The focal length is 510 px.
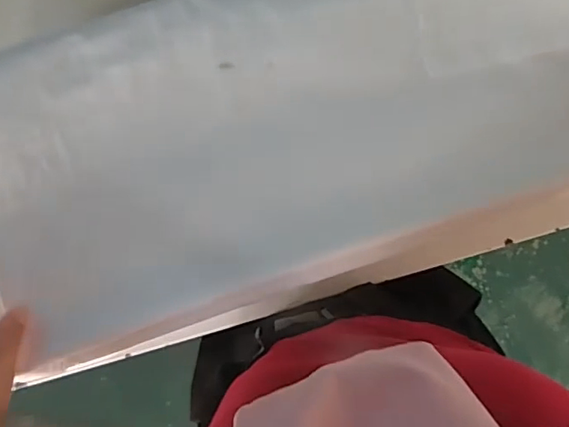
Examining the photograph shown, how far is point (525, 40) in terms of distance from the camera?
38.9 centimetres

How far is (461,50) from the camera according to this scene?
394 millimetres

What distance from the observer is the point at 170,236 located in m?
0.41

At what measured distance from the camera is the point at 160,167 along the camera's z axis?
40.8cm

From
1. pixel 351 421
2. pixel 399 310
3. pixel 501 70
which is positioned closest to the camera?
pixel 351 421

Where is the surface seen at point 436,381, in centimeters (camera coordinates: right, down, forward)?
(6.6, 7.3, 23.3)

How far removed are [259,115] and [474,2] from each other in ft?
0.63

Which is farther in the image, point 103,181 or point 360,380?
point 103,181

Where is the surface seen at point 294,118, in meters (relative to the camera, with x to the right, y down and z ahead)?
(0.008, -0.079, 0.415)

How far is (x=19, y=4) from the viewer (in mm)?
494

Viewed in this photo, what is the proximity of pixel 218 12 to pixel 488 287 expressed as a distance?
1156 mm

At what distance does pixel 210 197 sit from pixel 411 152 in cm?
16.7

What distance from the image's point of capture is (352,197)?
0.42 meters

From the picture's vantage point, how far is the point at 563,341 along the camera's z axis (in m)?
1.37

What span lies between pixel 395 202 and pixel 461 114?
8.6 centimetres

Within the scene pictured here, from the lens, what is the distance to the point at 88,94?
40.5 centimetres

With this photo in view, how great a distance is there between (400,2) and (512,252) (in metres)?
1.09

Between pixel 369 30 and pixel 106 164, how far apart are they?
23.8 cm

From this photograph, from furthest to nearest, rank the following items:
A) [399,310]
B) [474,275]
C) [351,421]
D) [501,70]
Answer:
[474,275], [399,310], [501,70], [351,421]

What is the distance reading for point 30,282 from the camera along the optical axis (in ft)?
1.29

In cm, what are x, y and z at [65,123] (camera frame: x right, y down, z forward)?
(-18.1, -7.5, 40.6)

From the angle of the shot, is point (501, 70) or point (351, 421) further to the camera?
point (501, 70)
